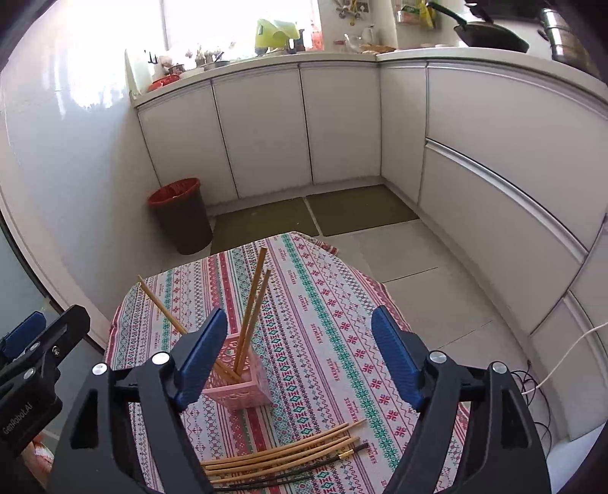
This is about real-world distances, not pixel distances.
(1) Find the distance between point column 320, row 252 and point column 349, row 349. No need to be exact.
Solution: Around 24 cm.
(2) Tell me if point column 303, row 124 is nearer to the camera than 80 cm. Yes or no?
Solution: No.
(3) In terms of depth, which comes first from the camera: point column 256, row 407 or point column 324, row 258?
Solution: Point column 256, row 407.
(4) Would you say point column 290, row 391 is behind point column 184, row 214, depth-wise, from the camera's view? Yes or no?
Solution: No.
